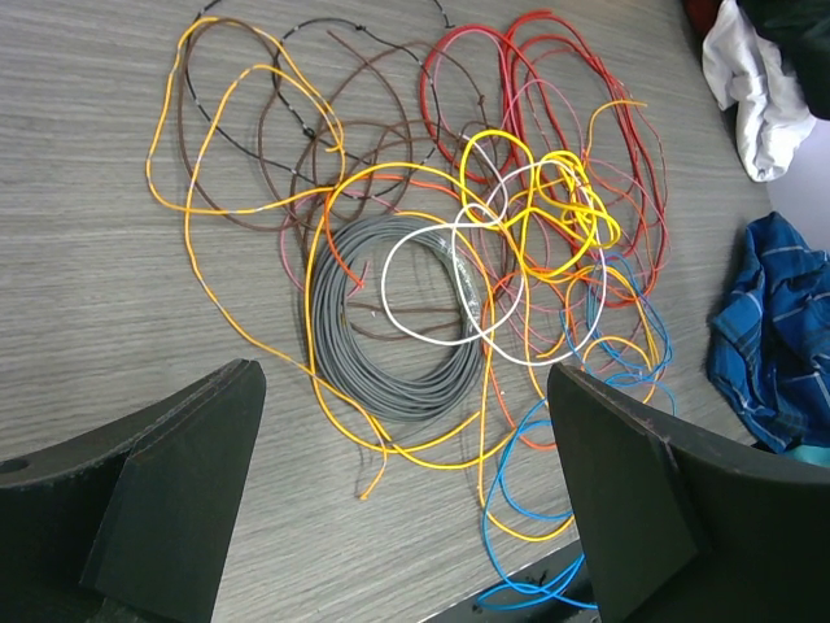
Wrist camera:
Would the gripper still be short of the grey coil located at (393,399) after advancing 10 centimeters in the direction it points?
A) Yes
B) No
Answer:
B
